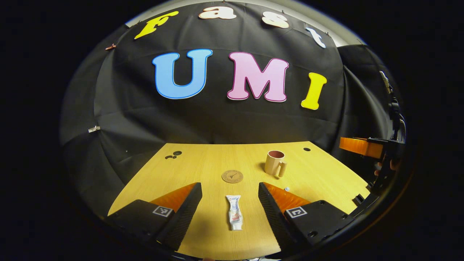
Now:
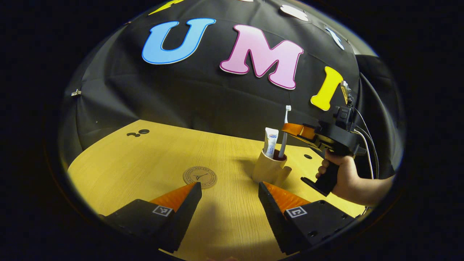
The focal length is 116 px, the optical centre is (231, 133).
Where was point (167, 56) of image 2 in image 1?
[182, 91]
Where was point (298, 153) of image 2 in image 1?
[299, 148]
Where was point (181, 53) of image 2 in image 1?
[194, 87]
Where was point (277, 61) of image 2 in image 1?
[268, 81]
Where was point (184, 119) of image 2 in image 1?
[205, 137]
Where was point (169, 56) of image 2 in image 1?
[184, 90]
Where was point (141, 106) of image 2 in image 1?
[166, 132]
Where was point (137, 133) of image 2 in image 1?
[173, 155]
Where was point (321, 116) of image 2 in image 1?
[313, 114]
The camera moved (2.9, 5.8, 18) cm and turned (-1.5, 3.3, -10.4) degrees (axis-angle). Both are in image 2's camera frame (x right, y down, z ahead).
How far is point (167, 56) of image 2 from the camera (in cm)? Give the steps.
Match in image 1: (182, 91)
Lens distortion: too large to triangulate
Depth by eye ≈ 32.9 cm
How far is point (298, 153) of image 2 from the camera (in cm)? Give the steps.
Match in image 1: (299, 148)
Lens distortion: too large to triangulate
Depth by eye ≈ 56.3 cm
